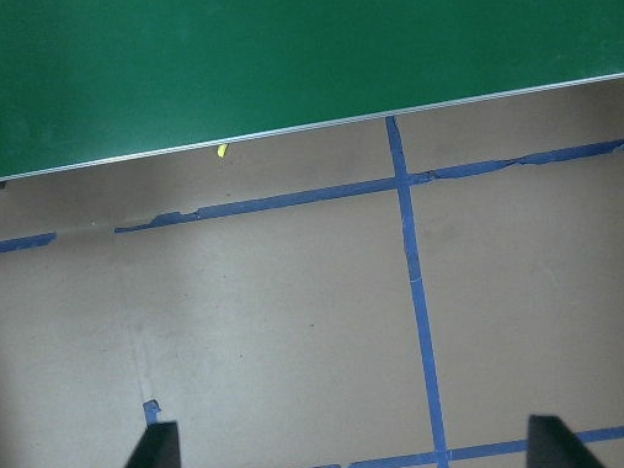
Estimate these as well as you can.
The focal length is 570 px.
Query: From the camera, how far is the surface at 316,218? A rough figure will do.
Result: 484 mm
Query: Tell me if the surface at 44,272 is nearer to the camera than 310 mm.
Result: no
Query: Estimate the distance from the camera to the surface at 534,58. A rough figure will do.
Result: 395 mm
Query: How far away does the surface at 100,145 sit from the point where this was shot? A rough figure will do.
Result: 410 mm
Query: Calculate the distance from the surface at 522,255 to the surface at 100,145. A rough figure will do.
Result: 347 mm
